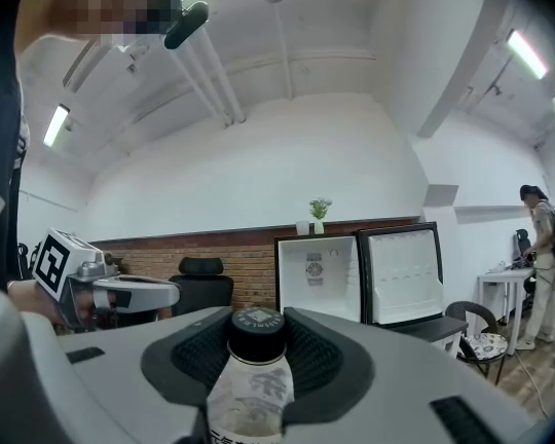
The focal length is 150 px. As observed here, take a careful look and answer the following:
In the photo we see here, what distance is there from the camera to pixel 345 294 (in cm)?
83.1

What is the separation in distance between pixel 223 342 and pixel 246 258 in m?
1.390

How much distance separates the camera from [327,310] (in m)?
0.836

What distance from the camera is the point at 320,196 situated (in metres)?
1.347

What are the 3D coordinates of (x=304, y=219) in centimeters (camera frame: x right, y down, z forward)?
(23.2, -2.3, 131.8)

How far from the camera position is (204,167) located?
63.16 inches

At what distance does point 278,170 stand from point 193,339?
1513mm

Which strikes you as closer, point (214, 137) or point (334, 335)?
point (334, 335)

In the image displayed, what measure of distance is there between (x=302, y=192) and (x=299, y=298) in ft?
2.889

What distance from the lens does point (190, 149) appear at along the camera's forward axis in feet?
5.626

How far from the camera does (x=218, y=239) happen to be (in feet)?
4.914

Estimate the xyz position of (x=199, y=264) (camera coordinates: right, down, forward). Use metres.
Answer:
(-0.619, 0.341, 1.121)

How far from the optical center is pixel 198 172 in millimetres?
1596

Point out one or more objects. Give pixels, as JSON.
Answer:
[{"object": "person", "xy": [542, 243]}, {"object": "pale bottle", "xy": [249, 402]}]

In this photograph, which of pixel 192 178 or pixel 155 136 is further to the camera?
pixel 155 136

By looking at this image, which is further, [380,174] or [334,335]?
[380,174]

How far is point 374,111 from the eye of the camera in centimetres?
151.2

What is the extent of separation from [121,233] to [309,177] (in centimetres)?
257.9
